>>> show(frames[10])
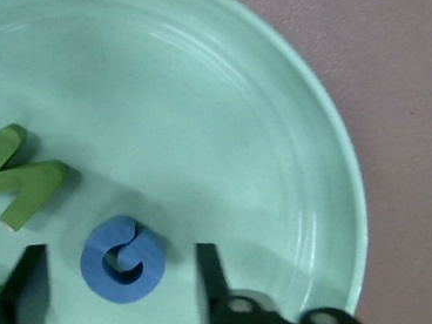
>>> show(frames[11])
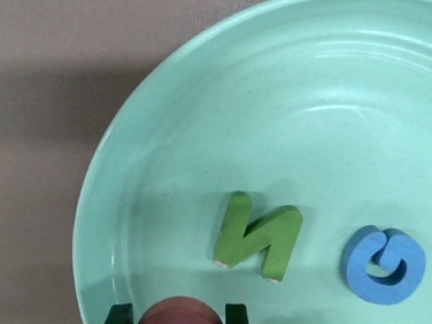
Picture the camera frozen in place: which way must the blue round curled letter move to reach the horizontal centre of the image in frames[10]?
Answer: right
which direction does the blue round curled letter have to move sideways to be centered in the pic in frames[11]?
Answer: left
